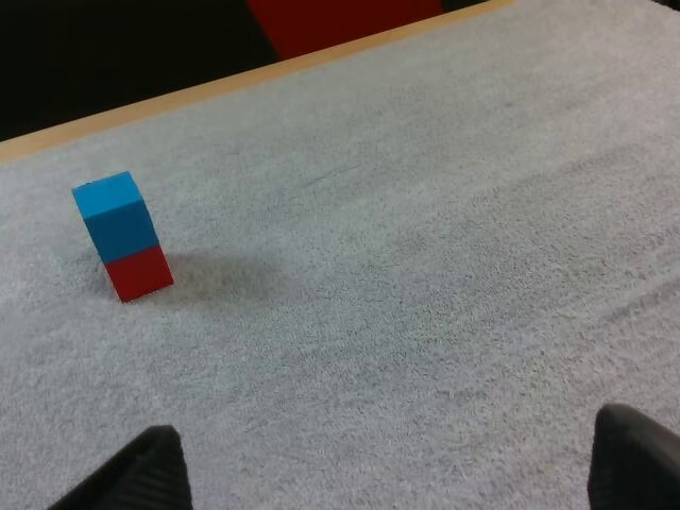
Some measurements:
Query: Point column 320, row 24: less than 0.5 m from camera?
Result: No.
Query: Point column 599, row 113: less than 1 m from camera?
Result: Yes.
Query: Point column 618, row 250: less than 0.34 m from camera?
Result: No.
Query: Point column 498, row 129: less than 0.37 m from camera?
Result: No.
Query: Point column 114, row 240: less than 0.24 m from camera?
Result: No.
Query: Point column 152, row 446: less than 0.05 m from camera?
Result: No.
